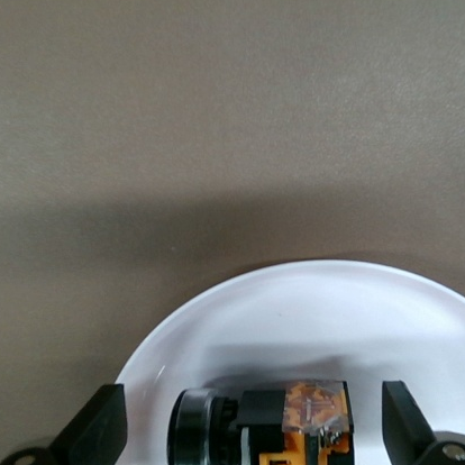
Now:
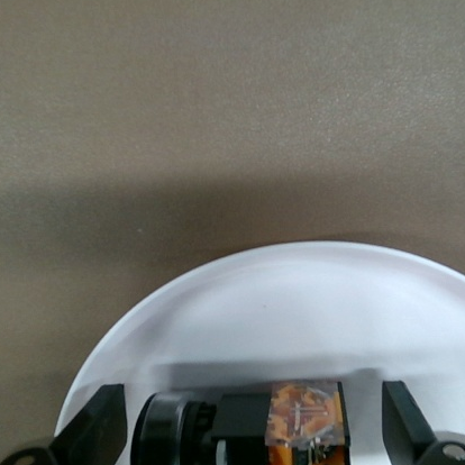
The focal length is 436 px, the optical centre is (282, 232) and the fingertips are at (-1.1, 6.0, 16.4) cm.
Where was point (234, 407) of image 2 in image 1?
[254, 401]
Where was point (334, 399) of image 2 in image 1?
[340, 395]
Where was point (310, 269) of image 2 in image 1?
[320, 282]
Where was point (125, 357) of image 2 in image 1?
[160, 358]
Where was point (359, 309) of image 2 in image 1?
[362, 317]
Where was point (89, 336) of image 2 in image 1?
[127, 340]
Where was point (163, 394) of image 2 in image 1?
[193, 390]
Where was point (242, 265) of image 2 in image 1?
[261, 280]
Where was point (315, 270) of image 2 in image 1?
[324, 283]
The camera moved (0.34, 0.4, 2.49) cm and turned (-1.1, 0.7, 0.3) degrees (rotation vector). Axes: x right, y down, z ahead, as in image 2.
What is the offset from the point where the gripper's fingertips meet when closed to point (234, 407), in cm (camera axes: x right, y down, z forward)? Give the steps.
Same point in image 1: (254, 401)
Lens distortion: small
Without the rotation = (254, 401) rotated by (1.1, -0.7, -0.3) degrees = (250, 392)
Parallax in x = 250 - 234 = 16 px
Pixels from centre = 250 - 282 = -32 px
Depth = (focal length * move right - pixels from centre * move ahead) / parallax = (436 * 0.34 - (-32) * 2.49) / 16 = (148.24 - (-79.68)) / 16 = 227.92 / 16 = 14.2 cm
Right of the camera = (x - centre x) * depth / focal length = (234 - 282) * 14.2 / 436 = -1.6 cm
Down from the camera = (y - centre y) * depth / focal length = (407 - 232) * 14.2 / 436 = 5.7 cm
From the fingertips = (right, down, depth) - fingertips = (-1.6, 5.7, 14.2) - (-1.1, 6.0, 16.4) = (-0.5, -0.3, -2.2) cm
Would closing now pinch that exact spot? yes
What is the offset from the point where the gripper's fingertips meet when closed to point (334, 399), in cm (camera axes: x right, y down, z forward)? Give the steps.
Same point in image 1: (340, 395)
Lens distortion: small
Without the rotation = (340, 395) rotated by (1.1, -0.7, -0.3) degrees = (335, 385)
Parallax in y = 385 - 399 = -14 px
Pixels from centre = 385 - 232 = 153 px
Depth = (focal length * move down - pixels from centre * move ahead) / parallax = (436 * 0.4 - 153 * 2.49) / (-14) = (174.4 - 380.97) / (-14) = -206.57 / (-14) = 14.8 cm
Right of the camera = (x - centre x) * depth / focal length = (334 - 282) * 14.8 / 436 = 1.8 cm
Down from the camera = (y - centre y) * depth / focal length = (399 - 232) * 14.8 / 436 = 5.7 cm
From the fingertips = (right, down, depth) - fingertips = (1.8, 5.7, 14.8) - (-1.1, 6.0, 16.4) = (2.9, -0.3, -1.6) cm
Would closing now pinch that exact spot? maybe
